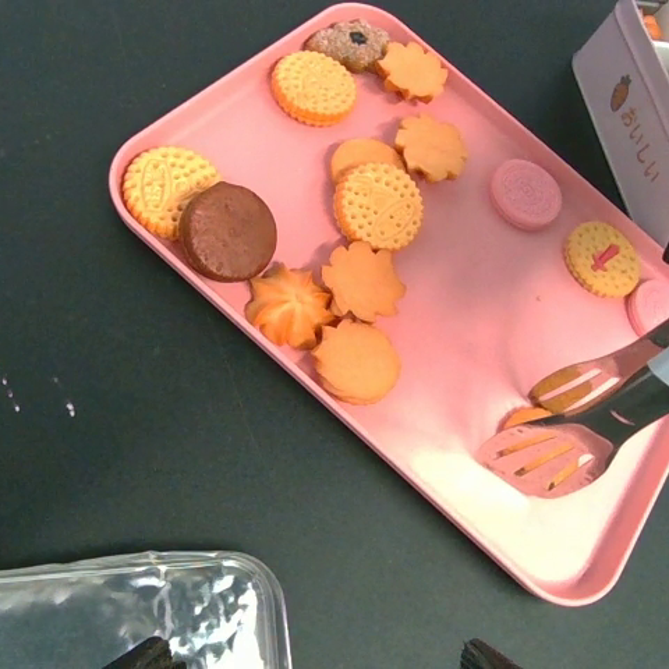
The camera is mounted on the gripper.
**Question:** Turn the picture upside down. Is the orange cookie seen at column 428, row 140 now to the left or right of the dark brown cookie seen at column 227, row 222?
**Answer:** left

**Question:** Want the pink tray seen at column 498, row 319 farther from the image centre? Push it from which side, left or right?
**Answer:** left

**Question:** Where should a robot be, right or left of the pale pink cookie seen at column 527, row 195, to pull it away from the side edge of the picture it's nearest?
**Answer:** left

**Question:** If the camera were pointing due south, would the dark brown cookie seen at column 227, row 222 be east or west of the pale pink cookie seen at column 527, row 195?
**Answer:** east

